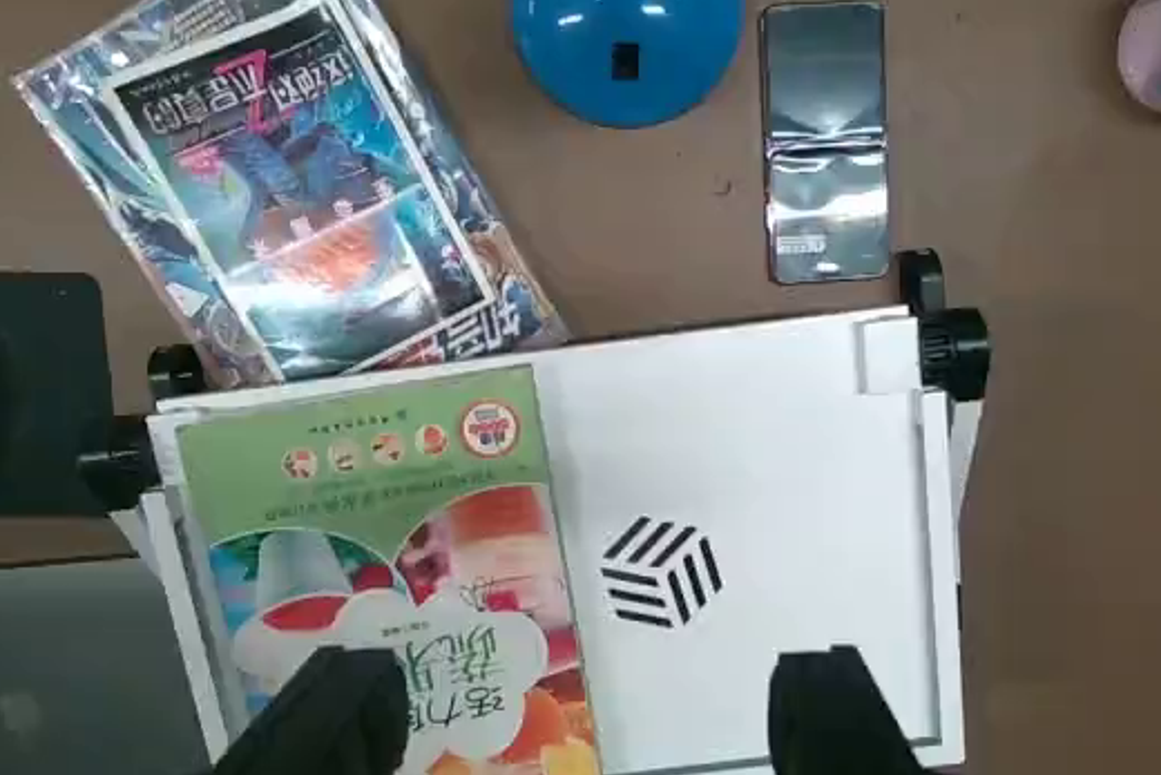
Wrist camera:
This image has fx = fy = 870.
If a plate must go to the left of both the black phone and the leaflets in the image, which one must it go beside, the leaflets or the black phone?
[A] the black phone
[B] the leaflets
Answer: B
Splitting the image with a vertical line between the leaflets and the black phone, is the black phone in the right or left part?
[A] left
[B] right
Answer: B
